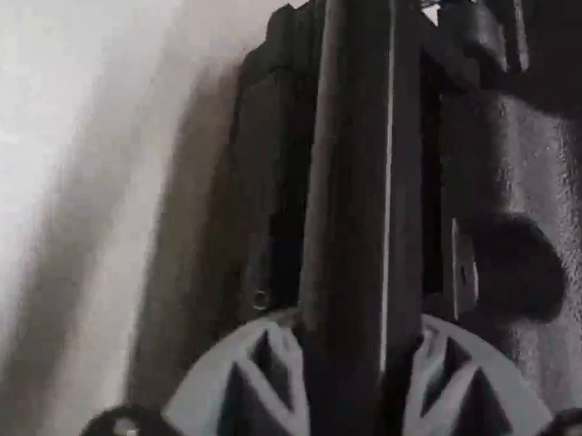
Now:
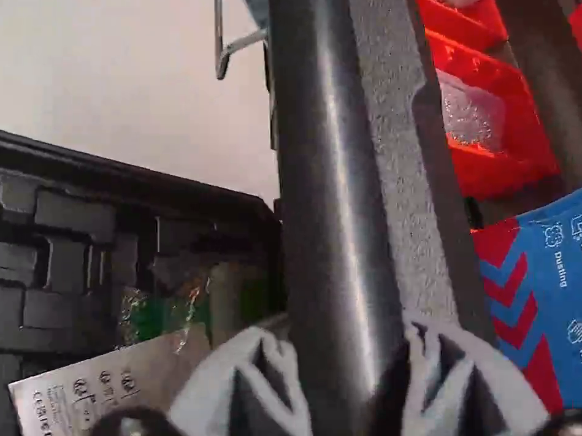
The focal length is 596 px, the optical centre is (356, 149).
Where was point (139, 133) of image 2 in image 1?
hidden
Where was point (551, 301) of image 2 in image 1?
out of view
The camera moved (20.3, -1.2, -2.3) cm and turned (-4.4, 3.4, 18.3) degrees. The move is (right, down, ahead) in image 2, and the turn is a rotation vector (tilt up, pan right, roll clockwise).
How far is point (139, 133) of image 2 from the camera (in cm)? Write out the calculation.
In image 1: hidden, so can't triangulate
Estimated depth ≈ 41.0 cm
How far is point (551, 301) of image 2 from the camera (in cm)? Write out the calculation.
In image 1: out of view, so can't triangulate
Estimated depth ≈ 28.0 cm
